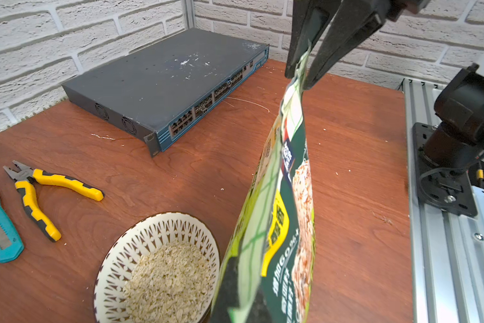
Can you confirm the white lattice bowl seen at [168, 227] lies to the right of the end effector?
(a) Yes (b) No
(b)
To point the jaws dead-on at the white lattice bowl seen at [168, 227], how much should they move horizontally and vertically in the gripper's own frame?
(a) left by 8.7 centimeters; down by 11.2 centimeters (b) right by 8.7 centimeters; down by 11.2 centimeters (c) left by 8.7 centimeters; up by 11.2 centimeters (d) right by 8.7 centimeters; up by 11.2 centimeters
(a)
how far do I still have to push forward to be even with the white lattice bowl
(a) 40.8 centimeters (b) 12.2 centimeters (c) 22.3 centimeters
(b)
